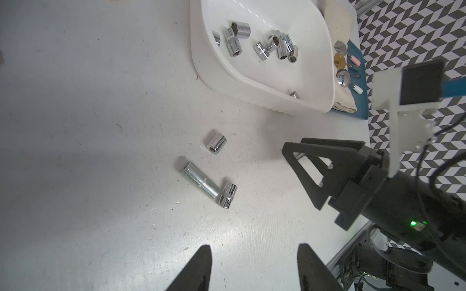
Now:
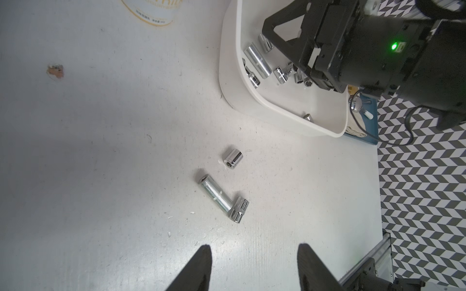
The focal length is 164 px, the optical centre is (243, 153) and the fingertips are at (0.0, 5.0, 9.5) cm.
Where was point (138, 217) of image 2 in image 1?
[117, 212]
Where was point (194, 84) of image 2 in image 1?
[165, 66]
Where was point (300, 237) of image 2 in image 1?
[294, 217]
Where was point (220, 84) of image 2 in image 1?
[194, 64]
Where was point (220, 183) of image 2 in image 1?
[204, 170]
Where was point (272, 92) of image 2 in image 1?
[254, 70]
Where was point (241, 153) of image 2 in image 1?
[224, 137]
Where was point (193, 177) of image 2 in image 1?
[175, 166]
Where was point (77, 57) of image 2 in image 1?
[18, 40]
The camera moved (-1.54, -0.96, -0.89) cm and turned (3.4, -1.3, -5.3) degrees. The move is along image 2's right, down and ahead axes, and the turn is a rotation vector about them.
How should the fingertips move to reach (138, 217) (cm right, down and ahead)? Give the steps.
Same point in image 1: (117, 212)
Lens distortion: small
Corrected for the turn = (117, 212) rotated by (-3.4, 1.3, 5.3) degrees = (115, 210)
Disparity in x = 115 − 138 = -23 px
Pixels from centre = 115 − 243 = -128 px
Depth = (focal length × move right − pixels from centre × move ahead) ÷ disparity = (164 × (-1.54) − (-128) × (-0.89)) ÷ (-23) = (-252.56 − 113.92) ÷ (-23) = -366.48 ÷ (-23) = 15.9 cm
Right of the camera ≈ -10.3 cm
Down from the camera ≈ 6.0 cm
Offset = (right, down, depth) − fingertips = (-10.3, 6.0, 15.9) − (0.0, 5.0, 9.5) = (-10.3, 1.0, 6.4) cm
Would the fingertips close on that exact spot? no
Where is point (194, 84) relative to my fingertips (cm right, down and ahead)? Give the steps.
Same point in image 1: (165, 66)
Lens distortion: small
Corrected for the turn = (165, 66) rotated by (-3.4, 1.3, 5.3) degrees = (179, 73)
Disparity in x = 179 − 194 = -15 px
Pixels from centre = 179 − 243 = -64 px
Depth = (focal length × move right − pixels from centre × move ahead) ÷ disparity = (164 × (-1.54) − (-64) × (-0.89)) ÷ (-15) = (-252.56 − 56.96) ÷ (-15) = -309.52 ÷ (-15) = 20.6 cm
Right of the camera ≈ -6.2 cm
Down from the camera ≈ -8.1 cm
Offset = (right, down, depth) − fingertips = (-6.2, -8.1, 20.6) − (0.0, 5.0, 9.5) = (-6.2, -13.1, 11.1) cm
Would the fingertips close on that exact spot? no
